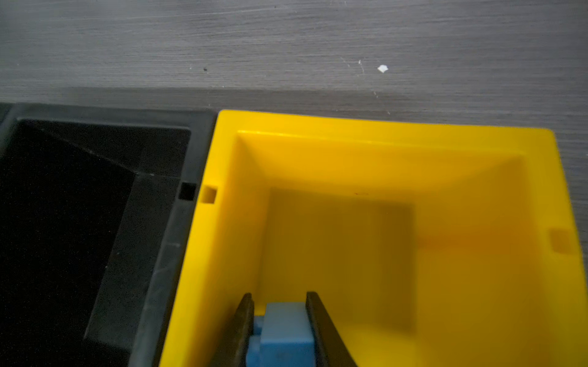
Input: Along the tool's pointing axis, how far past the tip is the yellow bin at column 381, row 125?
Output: 1.7 centimeters
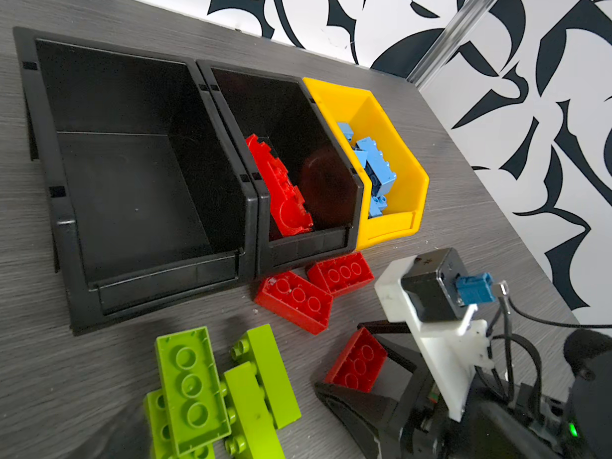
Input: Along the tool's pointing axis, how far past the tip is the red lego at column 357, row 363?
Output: 15.6 centimeters
